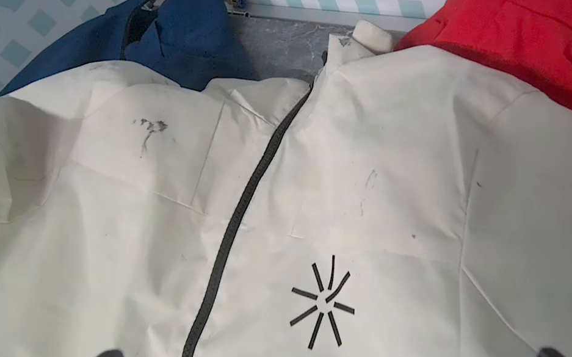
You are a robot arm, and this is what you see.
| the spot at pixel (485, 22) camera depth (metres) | 0.277 |
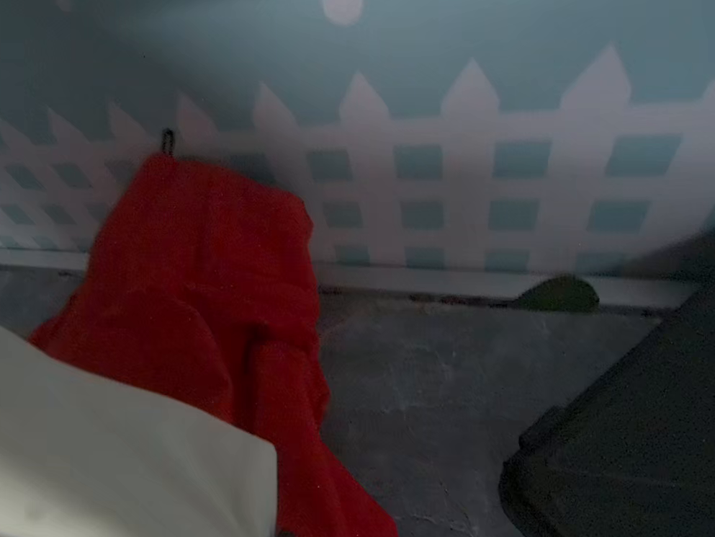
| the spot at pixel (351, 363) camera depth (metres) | 0.364 |
